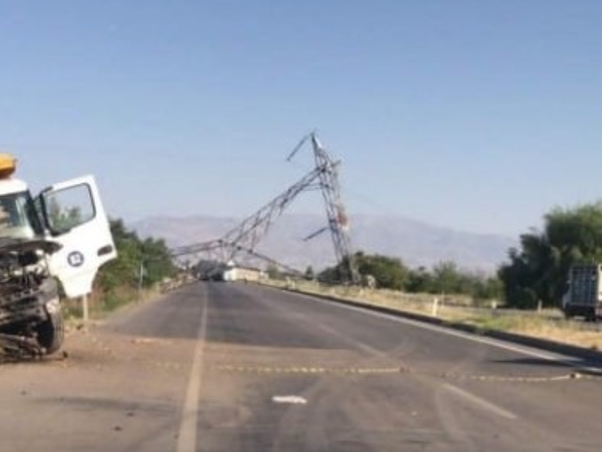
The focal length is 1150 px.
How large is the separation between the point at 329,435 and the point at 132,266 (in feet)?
209

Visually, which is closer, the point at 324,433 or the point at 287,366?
the point at 324,433

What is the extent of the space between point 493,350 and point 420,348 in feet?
6.33

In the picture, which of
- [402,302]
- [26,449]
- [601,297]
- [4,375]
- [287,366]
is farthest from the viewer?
[402,302]

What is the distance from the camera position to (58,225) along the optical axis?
1957 cm

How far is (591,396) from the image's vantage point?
16697 millimetres

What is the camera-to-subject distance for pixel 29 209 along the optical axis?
1945 cm

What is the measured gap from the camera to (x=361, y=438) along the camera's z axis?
1140cm

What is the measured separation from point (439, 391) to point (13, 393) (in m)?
5.92

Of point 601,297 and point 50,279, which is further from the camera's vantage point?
point 601,297

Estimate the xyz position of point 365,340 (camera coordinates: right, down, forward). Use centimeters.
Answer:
(166, 295, 2964)

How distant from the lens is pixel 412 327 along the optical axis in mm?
38610

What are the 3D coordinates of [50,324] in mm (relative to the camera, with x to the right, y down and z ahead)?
(-4283, 1685, 19444)

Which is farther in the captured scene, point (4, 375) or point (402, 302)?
point (402, 302)

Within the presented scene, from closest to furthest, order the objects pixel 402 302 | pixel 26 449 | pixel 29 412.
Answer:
pixel 26 449 → pixel 29 412 → pixel 402 302

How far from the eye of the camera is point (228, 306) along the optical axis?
54.1m

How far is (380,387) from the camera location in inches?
664

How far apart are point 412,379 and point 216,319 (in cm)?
2178

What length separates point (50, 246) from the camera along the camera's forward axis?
18.8m

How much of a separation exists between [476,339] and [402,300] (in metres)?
41.6

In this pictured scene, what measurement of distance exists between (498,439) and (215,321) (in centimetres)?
2732

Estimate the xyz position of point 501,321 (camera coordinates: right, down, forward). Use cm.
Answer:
(664, 315, 3829)

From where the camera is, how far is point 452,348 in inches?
1085
